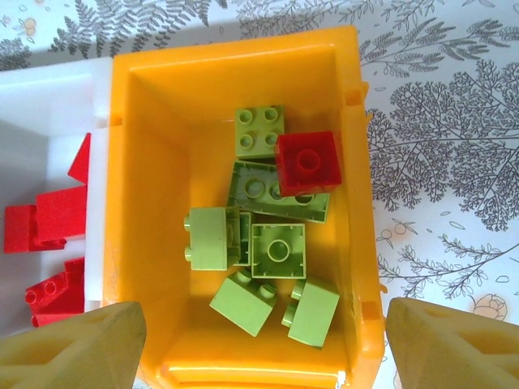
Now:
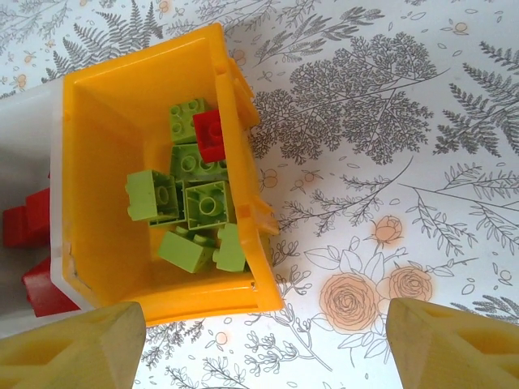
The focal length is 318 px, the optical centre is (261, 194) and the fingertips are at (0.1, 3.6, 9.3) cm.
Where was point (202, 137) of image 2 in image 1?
[287, 166]
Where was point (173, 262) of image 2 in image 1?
[232, 318]
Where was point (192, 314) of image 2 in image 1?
[250, 387]
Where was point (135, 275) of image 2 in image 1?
[174, 320]
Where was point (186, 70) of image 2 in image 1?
[283, 77]
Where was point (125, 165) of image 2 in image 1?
[173, 179]
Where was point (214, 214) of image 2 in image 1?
[286, 263]
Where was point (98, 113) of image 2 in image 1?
[153, 114]
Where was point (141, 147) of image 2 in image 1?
[189, 152]
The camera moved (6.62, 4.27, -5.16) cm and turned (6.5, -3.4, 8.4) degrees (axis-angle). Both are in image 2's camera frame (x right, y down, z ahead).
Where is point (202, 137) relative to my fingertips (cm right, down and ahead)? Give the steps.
Same point in image 1: (287, 166)
Lens distortion: small
Without the rotation = (287, 166) rotated by (-6.5, 3.4, -8.4) degrees = (304, 197)
Parallax in x = 304 − 202 = 102 px
Pixels from centre = 304 − 261 = 43 px
Depth = (focal length × move right − pixels from centre × move ahead) / parallax = (318 × 6.62 − 43 × (-5.16)) / 102 = (2105.16 − (-221.88)) / 102 = 2327.04 / 102 = 22.8 cm
Right of the camera = (x − centre x) × depth / focal length = (202 − 261) × 22.8 / 318 = -4.2 cm
Down from the camera = (y − centre y) × depth / focal length = (137 − 194) × 22.8 / 318 = -4.1 cm
From the fingertips = (right, down, depth) − fingertips = (-4.2, -4.1, 22.8) − (0.1, 3.6, 9.3) = (-4.3, -7.7, 13.5) cm
If I closed now, would that point be between the fingertips? no
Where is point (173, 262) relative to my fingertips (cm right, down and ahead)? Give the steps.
Same point in image 1: (232, 318)
Lens distortion: small
Without the rotation = (232, 318) rotated by (-6.5, 3.4, -8.4) degrees = (272, 363)
Parallax in y = 363 − 262 = 101 px
Pixels from centre = 363 − 194 = 169 px
Depth = (focal length × move down − pixels from centre × move ahead) / parallax = (318 × 4.27 − 169 × (-5.16)) / 101 = (1357.86 − (-872.04)) / 101 = 2229.9 / 101 = 22.1 cm
Right of the camera = (x − centre x) × depth / focal length = (173 − 261) × 22.1 / 318 = -6.1 cm
Down from the camera = (y − centre y) × depth / focal length = (262 − 194) × 22.1 / 318 = 4.7 cm
From the fingertips = (right, down, depth) − fingertips = (-6.1, 4.7, 22.1) − (0.1, 3.6, 9.3) = (-6.2, 1.1, 12.8) cm
If I closed now, would that point be between the fingertips? no
